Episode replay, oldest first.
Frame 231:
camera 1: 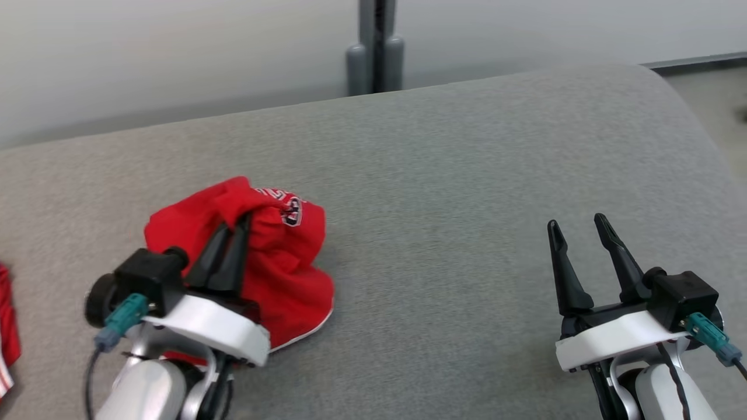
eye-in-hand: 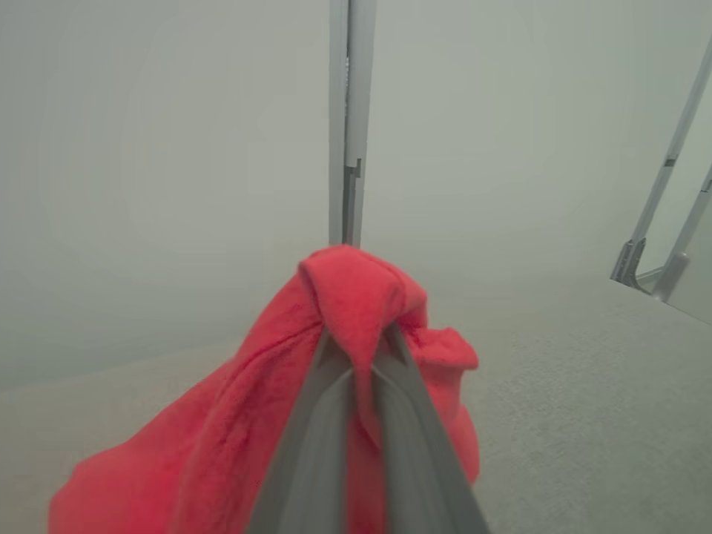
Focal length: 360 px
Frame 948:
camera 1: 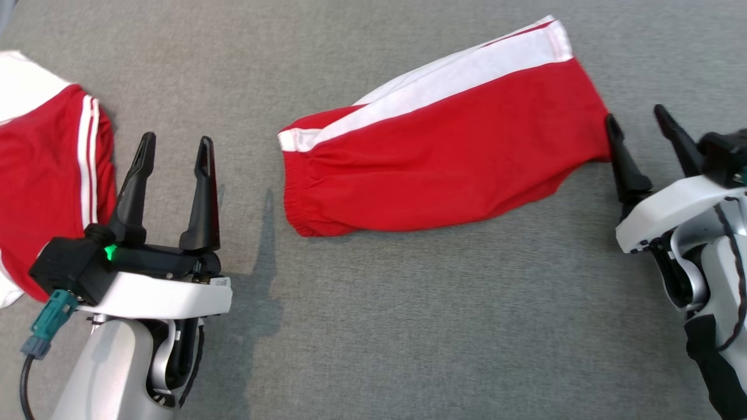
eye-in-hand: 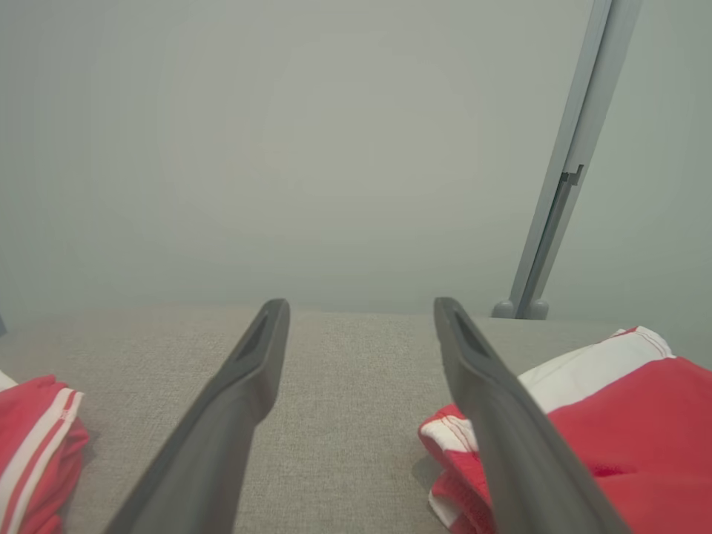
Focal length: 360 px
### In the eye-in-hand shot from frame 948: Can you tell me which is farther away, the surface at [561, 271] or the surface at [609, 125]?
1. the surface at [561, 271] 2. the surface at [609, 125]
1

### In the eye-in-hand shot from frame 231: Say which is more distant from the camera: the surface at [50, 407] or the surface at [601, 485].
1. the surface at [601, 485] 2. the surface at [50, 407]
2

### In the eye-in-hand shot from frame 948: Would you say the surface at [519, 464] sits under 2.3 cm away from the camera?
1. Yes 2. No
2

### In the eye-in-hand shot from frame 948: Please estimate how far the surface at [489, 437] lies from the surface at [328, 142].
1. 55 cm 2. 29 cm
1

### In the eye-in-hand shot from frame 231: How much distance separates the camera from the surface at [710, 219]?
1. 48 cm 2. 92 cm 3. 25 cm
2

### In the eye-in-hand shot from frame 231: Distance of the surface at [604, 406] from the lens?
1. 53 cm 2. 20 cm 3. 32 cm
3

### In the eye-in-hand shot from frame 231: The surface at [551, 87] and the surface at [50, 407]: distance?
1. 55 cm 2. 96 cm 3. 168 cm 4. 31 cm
2

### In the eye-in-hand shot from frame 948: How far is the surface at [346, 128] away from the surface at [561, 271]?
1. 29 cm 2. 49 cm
2

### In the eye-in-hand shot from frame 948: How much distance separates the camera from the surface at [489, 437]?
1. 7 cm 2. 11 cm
1

